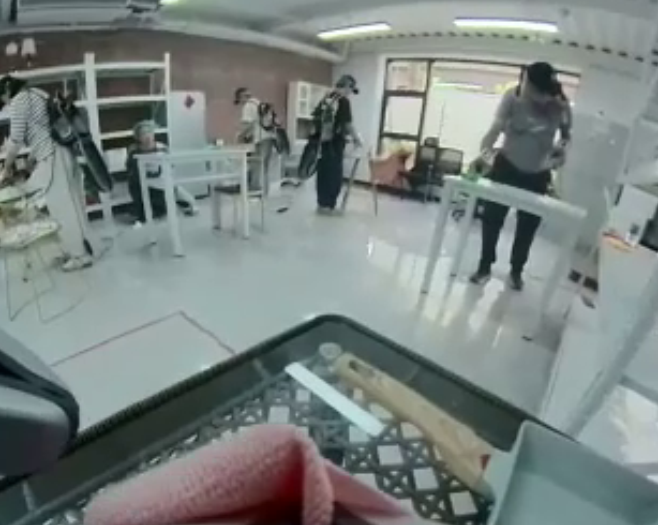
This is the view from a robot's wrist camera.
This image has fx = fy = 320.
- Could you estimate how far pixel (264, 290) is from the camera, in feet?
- 6.7 feet
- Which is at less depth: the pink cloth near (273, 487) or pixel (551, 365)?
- The pink cloth near (273, 487)
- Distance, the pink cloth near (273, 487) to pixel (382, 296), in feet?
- 6.7 feet
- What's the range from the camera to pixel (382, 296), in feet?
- 6.8 feet
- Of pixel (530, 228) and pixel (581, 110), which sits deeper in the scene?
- Pixel (581, 110)
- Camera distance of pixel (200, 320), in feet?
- 5.4 feet
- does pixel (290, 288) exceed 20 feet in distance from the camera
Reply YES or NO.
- NO
